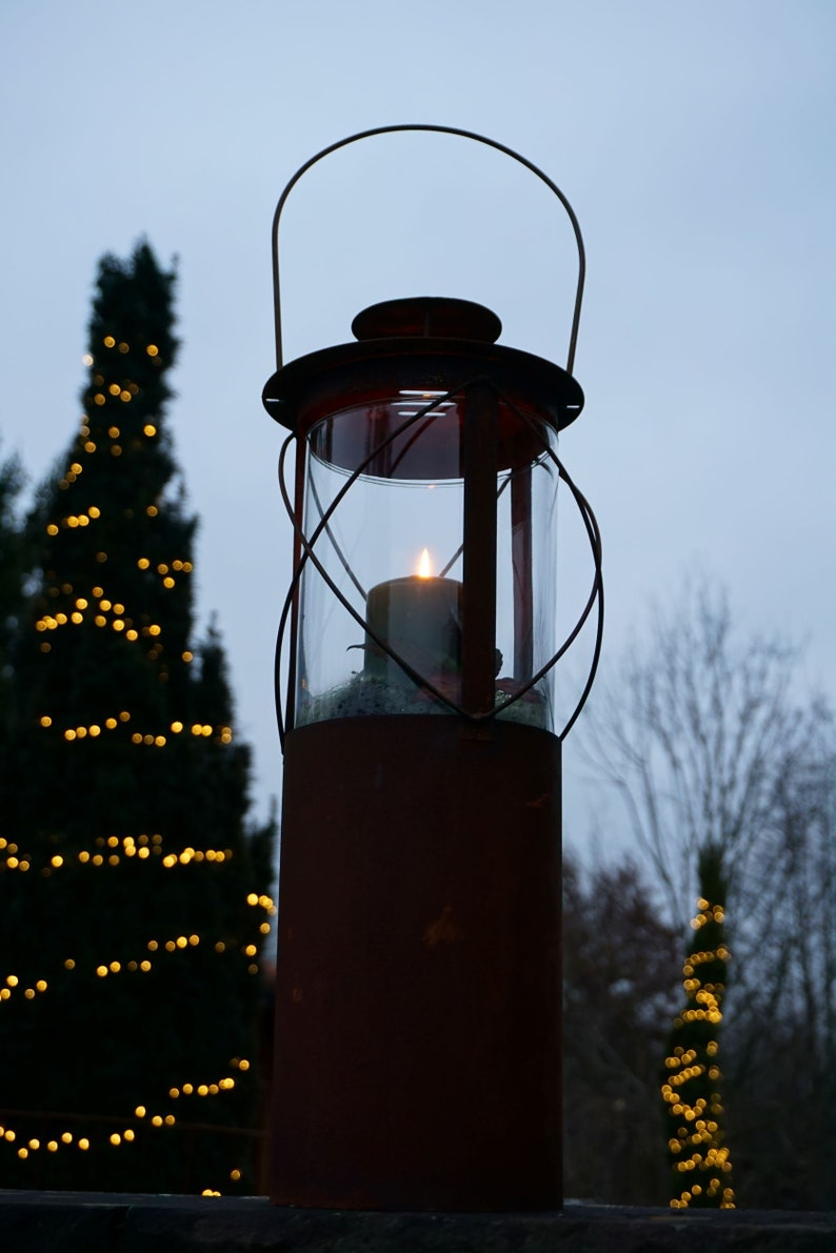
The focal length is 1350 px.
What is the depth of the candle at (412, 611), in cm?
222.3
